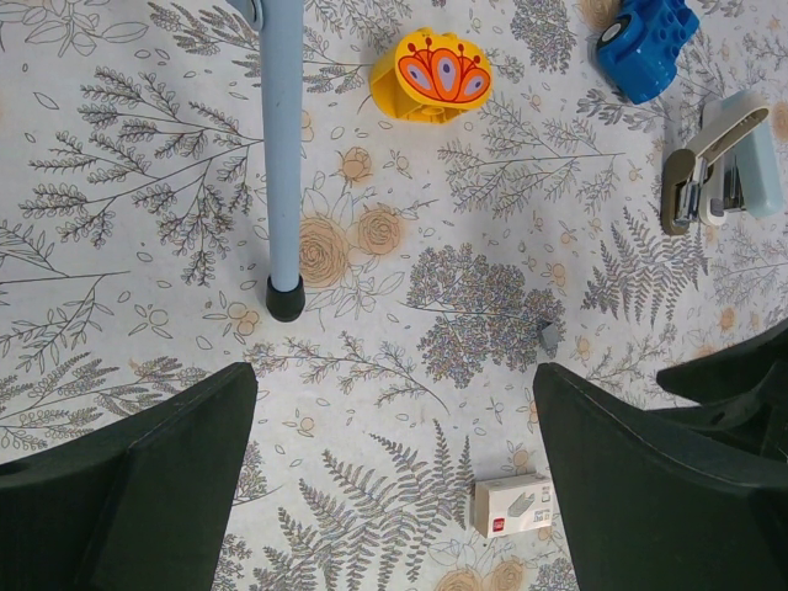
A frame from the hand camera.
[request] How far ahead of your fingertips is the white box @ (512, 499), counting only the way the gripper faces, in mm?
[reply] 39
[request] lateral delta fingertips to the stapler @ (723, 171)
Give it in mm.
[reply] right by 259
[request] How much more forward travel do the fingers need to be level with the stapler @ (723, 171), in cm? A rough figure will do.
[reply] 27
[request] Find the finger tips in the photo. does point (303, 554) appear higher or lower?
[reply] Lower.
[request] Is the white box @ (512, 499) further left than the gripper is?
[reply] Nope.
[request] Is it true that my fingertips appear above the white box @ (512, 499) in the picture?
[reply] Yep.
